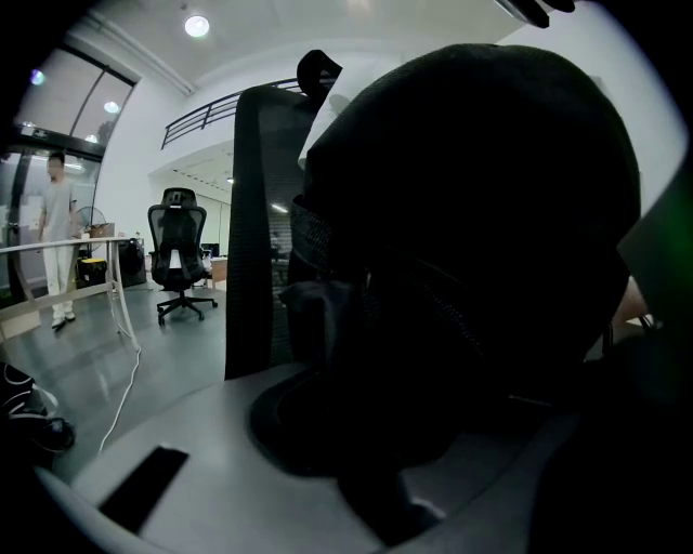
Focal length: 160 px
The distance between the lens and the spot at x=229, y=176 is 3.1 m.
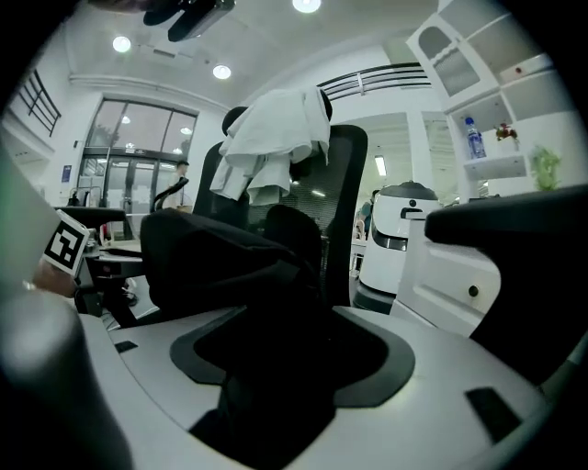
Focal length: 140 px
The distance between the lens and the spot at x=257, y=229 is 0.3 m.
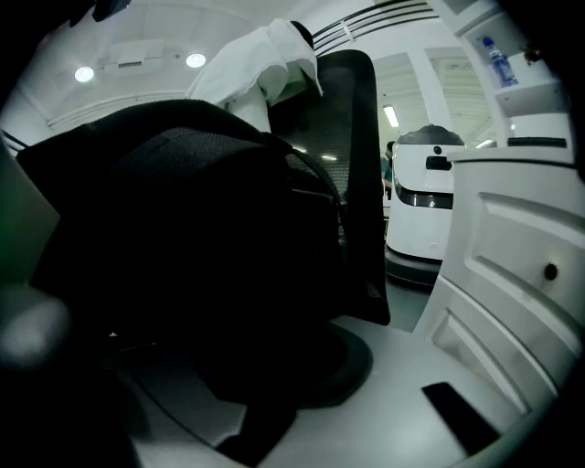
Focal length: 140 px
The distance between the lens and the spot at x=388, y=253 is 0.9 m.
